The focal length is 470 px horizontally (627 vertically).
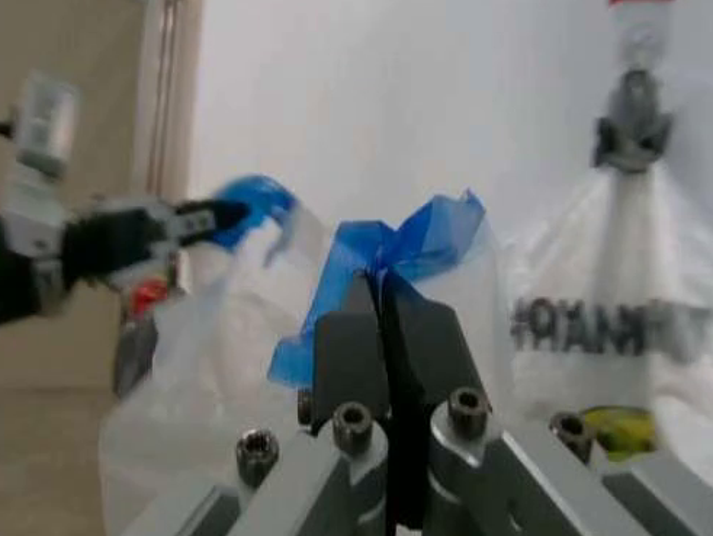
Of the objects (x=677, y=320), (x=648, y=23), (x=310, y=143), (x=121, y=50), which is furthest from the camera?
(x=121, y=50)

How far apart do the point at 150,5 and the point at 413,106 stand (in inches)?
79.87

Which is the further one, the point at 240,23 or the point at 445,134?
the point at 240,23

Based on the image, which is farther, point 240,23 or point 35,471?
point 35,471

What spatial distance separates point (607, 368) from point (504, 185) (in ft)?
0.581

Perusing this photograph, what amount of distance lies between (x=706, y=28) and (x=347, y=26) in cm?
43.0

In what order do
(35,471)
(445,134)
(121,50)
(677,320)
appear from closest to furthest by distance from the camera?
(677,320) → (445,134) → (35,471) → (121,50)

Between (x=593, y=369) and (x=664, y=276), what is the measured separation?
0.091 m

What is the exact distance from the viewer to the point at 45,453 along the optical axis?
1.298m

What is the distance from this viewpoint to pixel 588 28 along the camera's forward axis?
0.489 meters

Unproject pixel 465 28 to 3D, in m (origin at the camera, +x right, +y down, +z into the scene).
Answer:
(0.128, -0.213, 0.578)

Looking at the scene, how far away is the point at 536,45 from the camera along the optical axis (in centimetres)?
52.2

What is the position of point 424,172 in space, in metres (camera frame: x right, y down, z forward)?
(0.083, -0.088, 0.596)

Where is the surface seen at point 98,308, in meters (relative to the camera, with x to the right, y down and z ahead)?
(-1.187, 0.140, 2.073)

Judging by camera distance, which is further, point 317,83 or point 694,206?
point 317,83

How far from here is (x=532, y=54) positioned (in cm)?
52.3

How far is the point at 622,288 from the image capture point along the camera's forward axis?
17.13 inches

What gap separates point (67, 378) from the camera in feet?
6.529

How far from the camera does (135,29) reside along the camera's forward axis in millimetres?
2120

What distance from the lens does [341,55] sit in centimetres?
70.5

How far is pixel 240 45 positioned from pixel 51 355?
165.0cm

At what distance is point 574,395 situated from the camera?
0.444 m

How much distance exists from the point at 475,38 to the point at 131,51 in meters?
2.016
